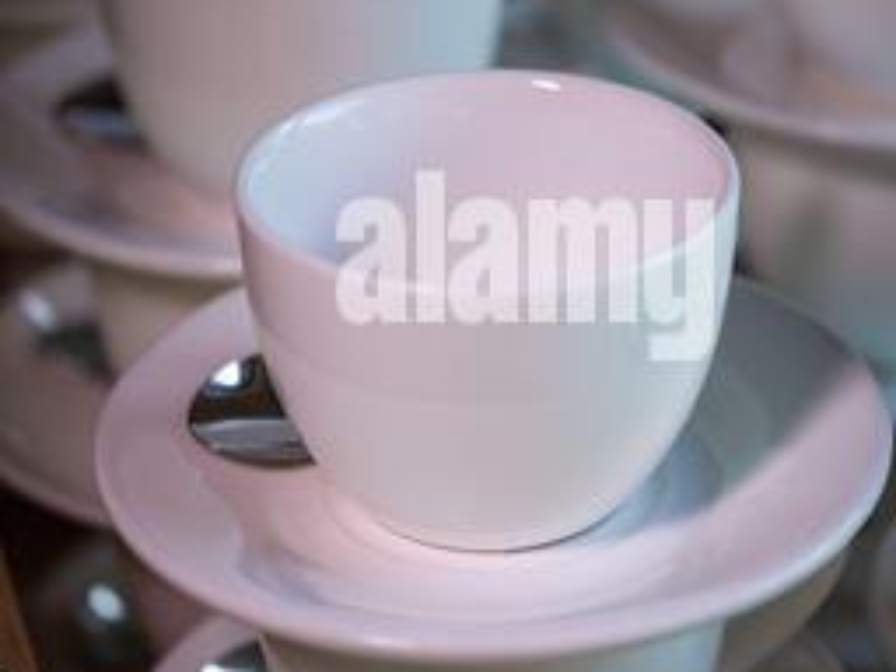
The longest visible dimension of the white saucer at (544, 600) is 14.2 cm.
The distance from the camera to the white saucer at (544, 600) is 76.6 cm.
